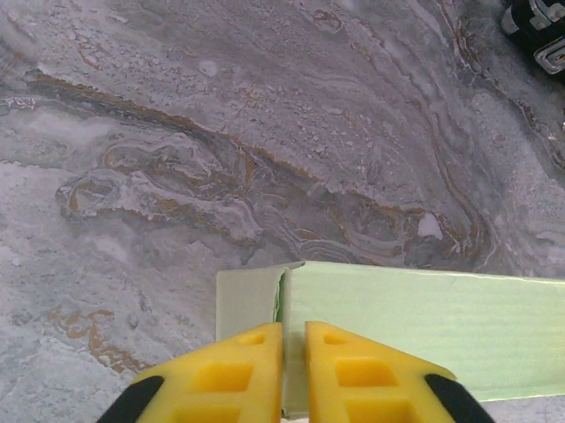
distance from camera to the spot at pixel <192, 217> = 18.9 centimetres.
dist the spot at pixel <135, 42> to the spot at pixel <401, 147> = 18.0 centimetres.
the spot at pixel <399, 64> to the spot at pixel <224, 92> straight line = 13.5 centimetres.
farther from lens, the spot at pixel <322, 325> or the spot at pixel <401, 147> = The spot at pixel <401, 147>.
Euclidean the spot at pixel <192, 217>–the spot at pixel <79, 288> = 6.4 centimetres.
shallower of the spot at pixel <224, 92> and the spot at pixel <399, 64> = The spot at pixel <224, 92>.
